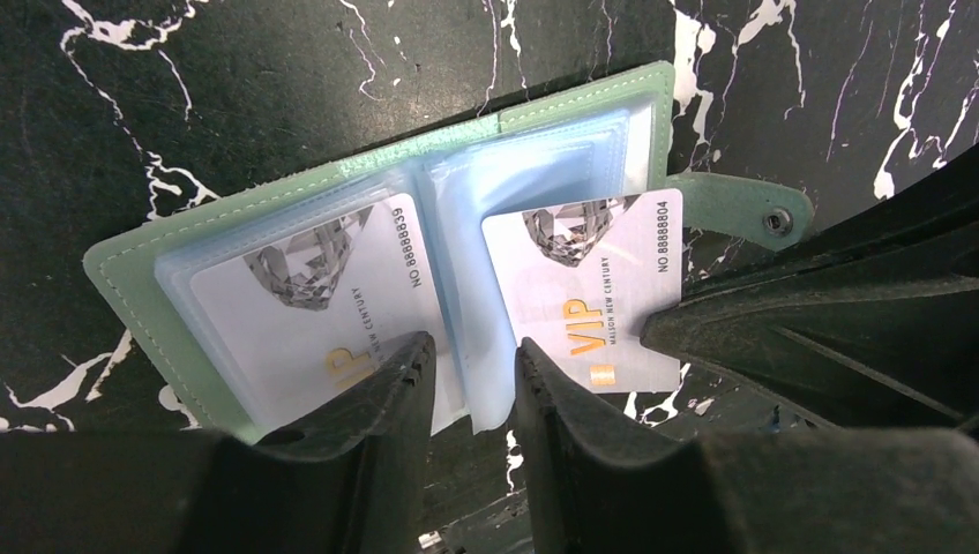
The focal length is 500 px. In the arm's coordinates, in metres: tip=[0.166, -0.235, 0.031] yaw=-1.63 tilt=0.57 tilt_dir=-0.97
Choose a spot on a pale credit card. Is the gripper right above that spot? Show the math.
Pale credit card: at (585, 256)
Where the gripper would land: (464, 331)
Offset right in the picture ≈ 0.034 m
Offset up in the picture ≈ 0.024 m
Picture right, in the arm's axes = (cos(yaw), sin(yaw)) = (cos(-1.63), sin(-1.63)) = (-0.059, -0.998)
Picture up, in the arm's axes = (-sin(yaw), cos(yaw)) = (0.998, -0.059)
Move = offset right × picture right + offset up × picture up = 0.034 × (-0.059, -0.998) + 0.024 × (0.998, -0.059) = (0.022, -0.035) m
Target = tip + move = (0.166, -0.235) + (0.022, -0.035) = (0.188, -0.270) m
Length of the move = √(0.022² + (-0.035)²) = 0.041 m
Lined up (within 0.02 m)? 0.041 ≥ 0.02, so no
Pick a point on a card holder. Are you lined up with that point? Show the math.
Card holder: at (450, 167)
Where the gripper would land: (464, 331)
Offset right in the picture ≈ -0.002 m
Offset up in the picture ≈ 0.052 m
Picture right, in the arm's axes = (cos(yaw), sin(yaw)) = (cos(-1.63), sin(-1.63)) = (-0.059, -0.998)
Picture up, in the arm's axes = (-sin(yaw), cos(yaw)) = (0.998, -0.059)
Move = offset right × picture right + offset up × picture up = -0.002 × (-0.059, -0.998) + 0.052 × (0.998, -0.059) = (0.052, -0.001) m
Target = tip + move = (0.166, -0.235) + (0.052, -0.001) = (0.218, -0.236) m
Length of the move = √(0.052² + (-0.001)²) = 0.052 m
Lined up (within 0.02 m)? 0.052 ≥ 0.02, so no
